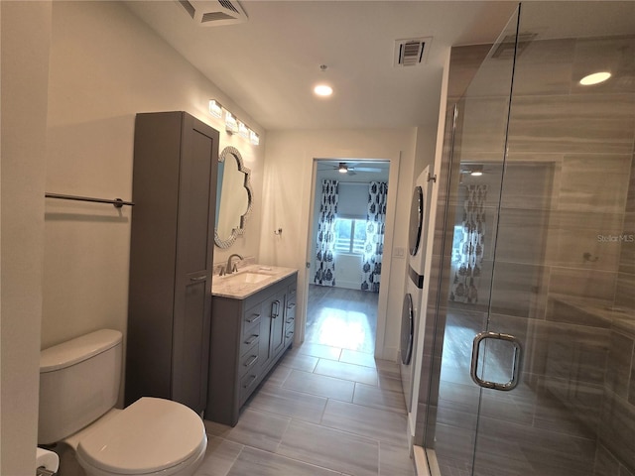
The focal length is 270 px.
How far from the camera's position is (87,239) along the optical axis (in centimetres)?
136

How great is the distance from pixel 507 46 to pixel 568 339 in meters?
1.57

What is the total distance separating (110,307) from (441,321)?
6.29ft

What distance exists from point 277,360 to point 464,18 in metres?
2.82

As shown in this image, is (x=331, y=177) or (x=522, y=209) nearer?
(x=522, y=209)

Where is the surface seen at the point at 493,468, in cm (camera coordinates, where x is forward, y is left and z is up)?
(149, -96, -125)

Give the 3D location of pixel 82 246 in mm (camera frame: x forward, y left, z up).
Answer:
(1332, 1141, -41)

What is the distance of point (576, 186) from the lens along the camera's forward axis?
1.42m

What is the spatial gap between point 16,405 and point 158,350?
1138 mm

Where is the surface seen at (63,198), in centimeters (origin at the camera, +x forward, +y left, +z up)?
(120, 111, 17)

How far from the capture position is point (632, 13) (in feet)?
4.03

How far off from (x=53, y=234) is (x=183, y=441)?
1054 millimetres

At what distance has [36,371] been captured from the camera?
539 mm

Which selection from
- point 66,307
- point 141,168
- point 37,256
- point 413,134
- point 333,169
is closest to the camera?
point 37,256

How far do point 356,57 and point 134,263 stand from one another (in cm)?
181

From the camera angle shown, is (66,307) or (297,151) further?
(297,151)

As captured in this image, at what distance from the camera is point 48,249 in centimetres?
119

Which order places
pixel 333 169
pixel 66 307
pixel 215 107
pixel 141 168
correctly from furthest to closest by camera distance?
pixel 333 169 → pixel 215 107 → pixel 141 168 → pixel 66 307

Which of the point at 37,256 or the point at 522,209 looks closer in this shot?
the point at 37,256

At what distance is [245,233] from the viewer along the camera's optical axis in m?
2.90

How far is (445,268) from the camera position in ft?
5.63

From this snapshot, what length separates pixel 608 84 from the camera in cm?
136

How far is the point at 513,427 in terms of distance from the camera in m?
1.52
